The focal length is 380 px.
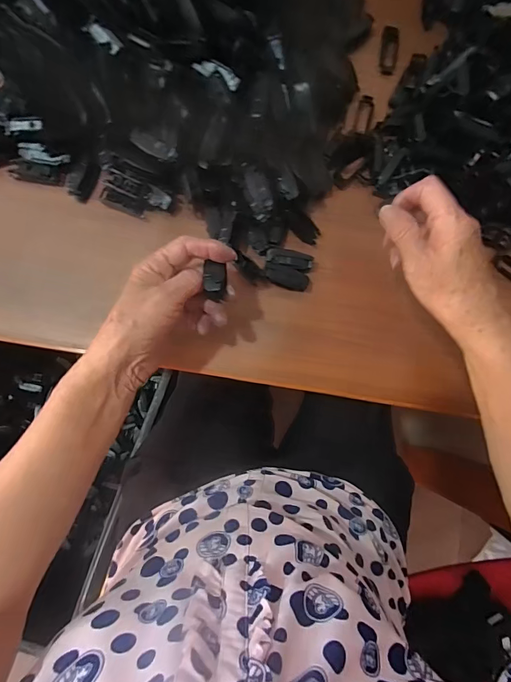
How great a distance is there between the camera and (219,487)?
1.423 feet

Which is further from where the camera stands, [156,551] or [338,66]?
[338,66]

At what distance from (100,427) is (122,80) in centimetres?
31.9

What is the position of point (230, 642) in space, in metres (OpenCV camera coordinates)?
(-0.015, 0.187, 0.234)

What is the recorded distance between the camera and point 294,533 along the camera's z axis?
1.135 feet

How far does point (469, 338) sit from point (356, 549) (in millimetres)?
254

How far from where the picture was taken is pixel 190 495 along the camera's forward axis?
1.457 feet

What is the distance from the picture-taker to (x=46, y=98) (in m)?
0.354

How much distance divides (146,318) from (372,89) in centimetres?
37.0

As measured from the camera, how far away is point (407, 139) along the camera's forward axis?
40.2 centimetres

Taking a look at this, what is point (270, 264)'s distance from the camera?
37.8 cm

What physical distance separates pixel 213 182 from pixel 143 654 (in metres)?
0.378

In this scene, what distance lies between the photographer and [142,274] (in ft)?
0.966

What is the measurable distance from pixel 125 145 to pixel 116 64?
6.8 cm

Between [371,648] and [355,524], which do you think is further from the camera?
[355,524]

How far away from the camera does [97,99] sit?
354 mm

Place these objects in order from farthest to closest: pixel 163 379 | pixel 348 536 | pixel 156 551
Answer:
pixel 163 379, pixel 348 536, pixel 156 551

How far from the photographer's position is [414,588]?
0.656 m

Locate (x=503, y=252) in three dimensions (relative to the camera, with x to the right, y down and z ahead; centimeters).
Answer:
(27.4, -9.7, 41.5)

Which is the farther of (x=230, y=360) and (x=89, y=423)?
(x=230, y=360)

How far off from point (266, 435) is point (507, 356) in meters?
0.282

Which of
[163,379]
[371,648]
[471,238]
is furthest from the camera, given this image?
[163,379]

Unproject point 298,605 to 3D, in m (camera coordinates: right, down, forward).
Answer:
(0.030, 0.186, 0.264)
